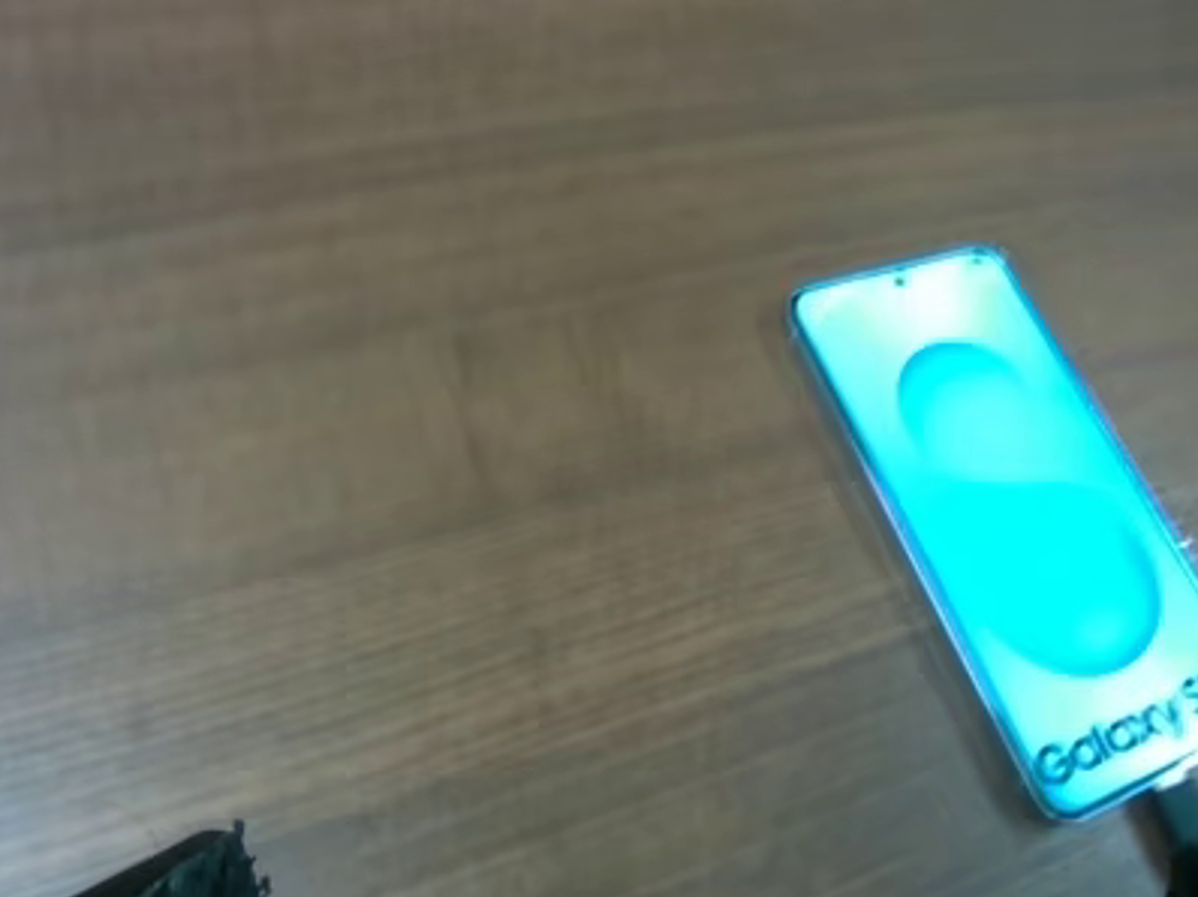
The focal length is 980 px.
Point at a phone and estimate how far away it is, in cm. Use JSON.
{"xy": [1103, 648], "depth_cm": 23.0}
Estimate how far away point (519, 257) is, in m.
0.247
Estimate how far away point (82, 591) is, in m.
0.190
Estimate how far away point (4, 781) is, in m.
0.174
